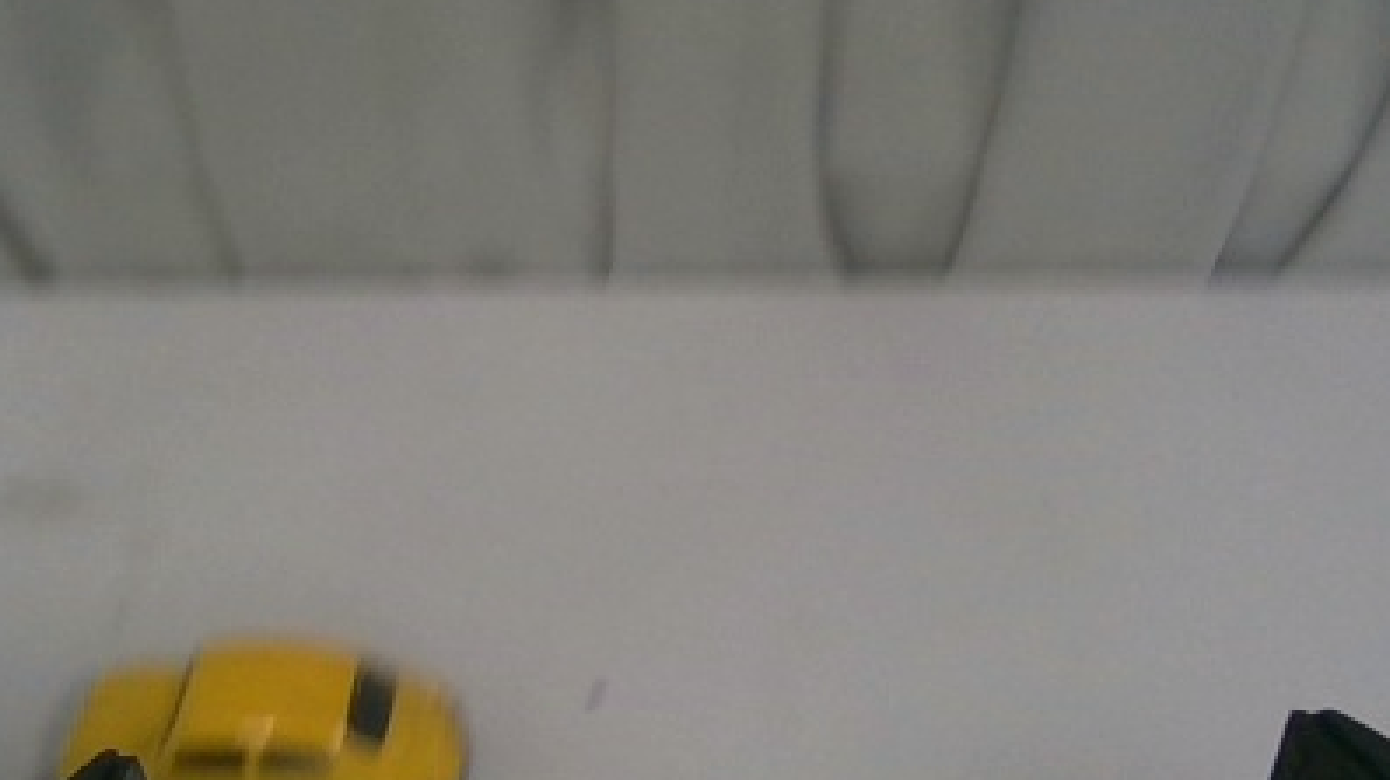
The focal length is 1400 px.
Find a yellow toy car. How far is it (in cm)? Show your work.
Position in the image: (264, 736)
Edge pixels: (76, 733), (464, 742)
Size in the image = √((464 − 76)² + (742 − 733)²) = 388 px
Physical size ≈ 10.4 cm
Depth = focal length × physical size / size in the image = 1400 × 10.4 / 388 = 37.5 cm
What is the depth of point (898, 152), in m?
0.503
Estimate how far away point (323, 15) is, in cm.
45.4
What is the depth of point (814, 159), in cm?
49.9
